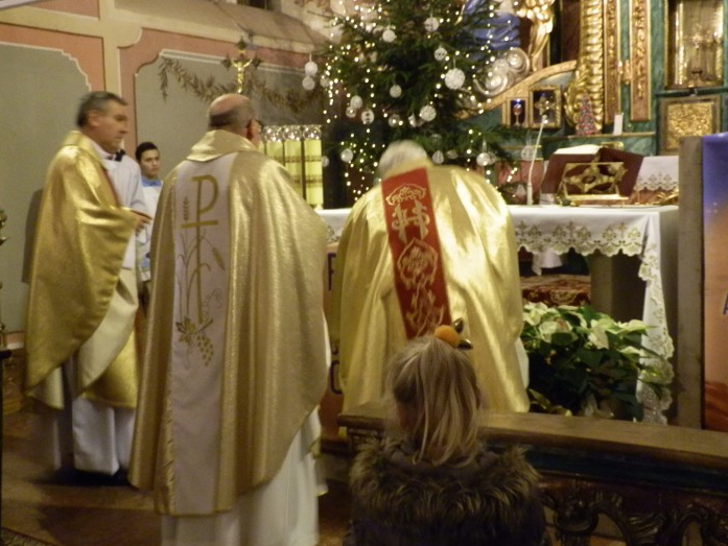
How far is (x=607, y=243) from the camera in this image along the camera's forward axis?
4453 millimetres

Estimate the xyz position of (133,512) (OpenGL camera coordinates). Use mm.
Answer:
(-918, -951, -3822)

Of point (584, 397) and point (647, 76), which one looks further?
point (647, 76)

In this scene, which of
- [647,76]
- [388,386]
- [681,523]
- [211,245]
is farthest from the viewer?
[647,76]

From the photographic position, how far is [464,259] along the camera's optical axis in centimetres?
339

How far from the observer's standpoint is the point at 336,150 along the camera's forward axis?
9.30 meters

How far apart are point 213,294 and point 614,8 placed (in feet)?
27.7

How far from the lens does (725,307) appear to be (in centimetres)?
357

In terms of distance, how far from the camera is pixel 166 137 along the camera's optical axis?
783 cm

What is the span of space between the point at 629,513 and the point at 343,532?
1515 mm

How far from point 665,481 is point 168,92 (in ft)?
21.2

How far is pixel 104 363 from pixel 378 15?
5.18 meters

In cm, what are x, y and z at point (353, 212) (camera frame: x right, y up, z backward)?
(-4, 23, -360)

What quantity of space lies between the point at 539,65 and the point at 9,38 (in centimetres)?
634

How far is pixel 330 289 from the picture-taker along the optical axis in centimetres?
423

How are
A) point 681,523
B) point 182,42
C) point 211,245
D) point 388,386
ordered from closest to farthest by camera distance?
point 388,386 < point 681,523 < point 211,245 < point 182,42

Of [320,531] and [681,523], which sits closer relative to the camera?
[681,523]

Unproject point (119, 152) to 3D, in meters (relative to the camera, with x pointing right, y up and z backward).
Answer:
(-1.21, 0.59, -4.70)

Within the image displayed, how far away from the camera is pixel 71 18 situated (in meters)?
6.81

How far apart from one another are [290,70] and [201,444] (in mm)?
6653

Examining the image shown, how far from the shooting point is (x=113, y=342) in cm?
419

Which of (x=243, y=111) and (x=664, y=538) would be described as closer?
(x=664, y=538)

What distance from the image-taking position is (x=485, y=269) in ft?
11.1
